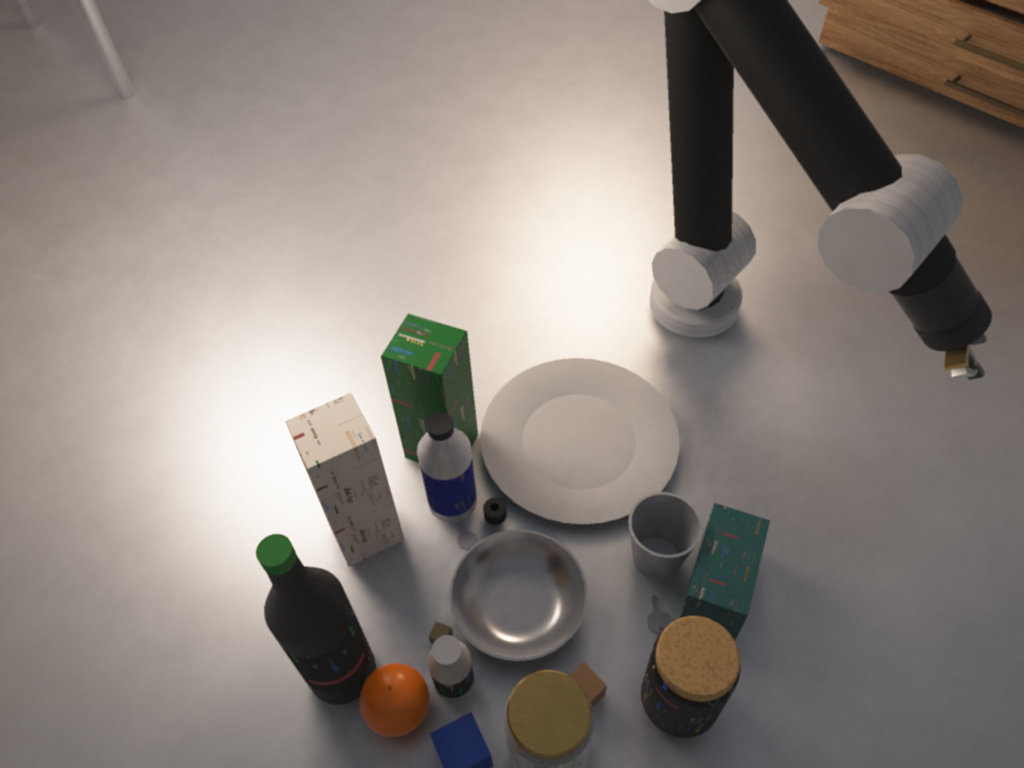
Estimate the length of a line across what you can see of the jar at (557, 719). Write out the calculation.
Real size ≈ 8.1 cm
Endpoints: (504, 719), (593, 719)
Size in pixels = 593 - 504 = 89 px
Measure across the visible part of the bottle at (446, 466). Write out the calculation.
Real size ≈ 5.9 cm
Endpoints: (421, 472), (472, 462)
Size in pixels = √((472 - 421)² + (472 - 462)²) = 52 px
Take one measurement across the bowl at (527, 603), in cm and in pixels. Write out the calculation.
Real size ≈ 15.3 cm
Endpoints: (471, 547), (565, 641)
Size in pixels = √((565 - 471)² + (641 - 547)²) = 133 px
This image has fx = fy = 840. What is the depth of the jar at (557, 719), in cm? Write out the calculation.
Depth = focal length × real size / size in pixels = 840 × 8.1 / 89 = 76.4 cm
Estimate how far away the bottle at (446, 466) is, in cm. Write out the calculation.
Depth = focal length × real size / size in pixels = 840 × 5.9 / 52 = 95.3 cm
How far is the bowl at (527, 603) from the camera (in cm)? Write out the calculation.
Depth = focal length × real size / size in pixels = 840 × 15.3 / 133 = 96.6 cm
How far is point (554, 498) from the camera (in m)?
1.049
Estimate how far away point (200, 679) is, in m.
0.935
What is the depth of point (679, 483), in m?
1.069
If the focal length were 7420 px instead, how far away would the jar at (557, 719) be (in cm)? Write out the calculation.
Depth = focal length × real size / size in pixels = 7420 × 8.1 / 89 = 675.3 cm
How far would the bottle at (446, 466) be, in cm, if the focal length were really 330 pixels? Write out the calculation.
Depth = focal length × real size / size in pixels = 330 × 5.9 / 52 = 37.4 cm
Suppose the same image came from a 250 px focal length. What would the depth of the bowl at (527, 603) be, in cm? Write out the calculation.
Depth = focal length × real size / size in pixels = 250 × 15.3 / 133 = 28.8 cm
